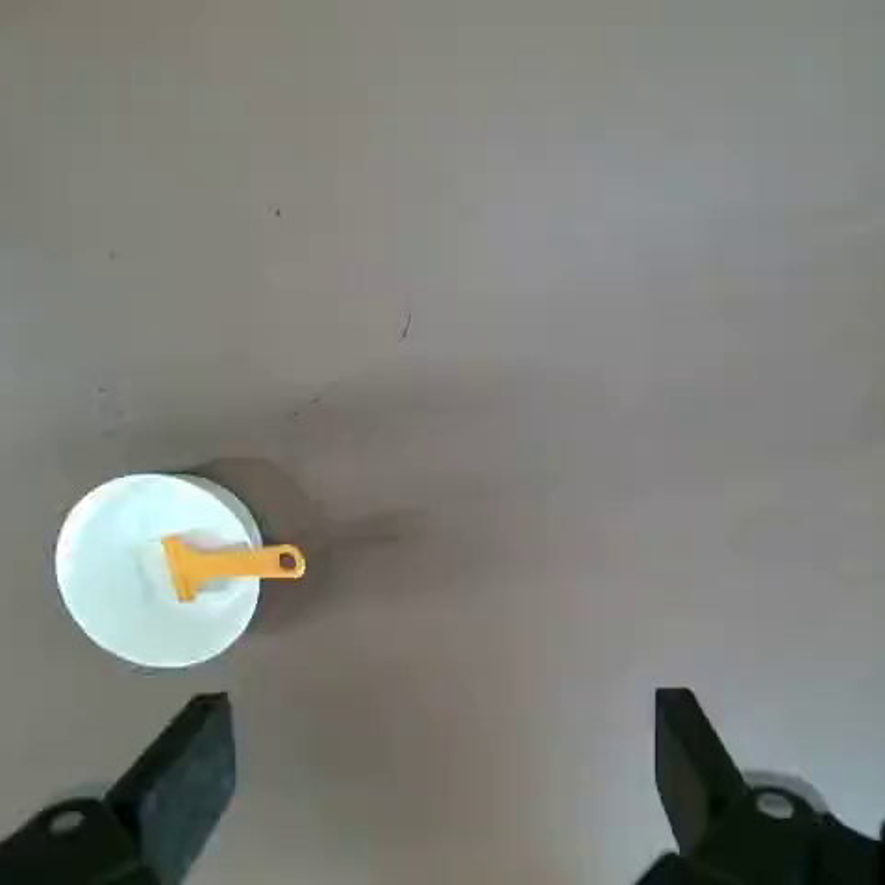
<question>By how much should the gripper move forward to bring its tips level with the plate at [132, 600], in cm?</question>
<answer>~28.5 cm</answer>
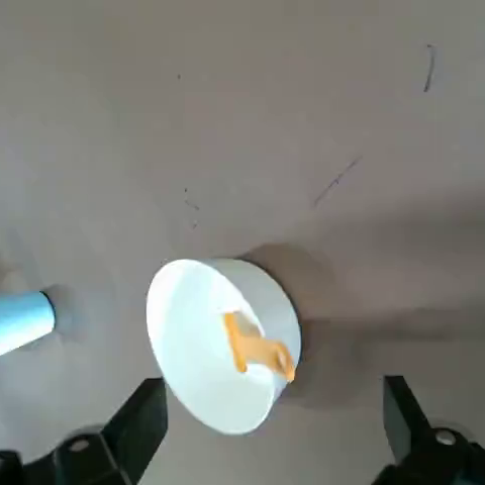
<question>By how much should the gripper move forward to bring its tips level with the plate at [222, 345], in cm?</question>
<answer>~14.1 cm</answer>
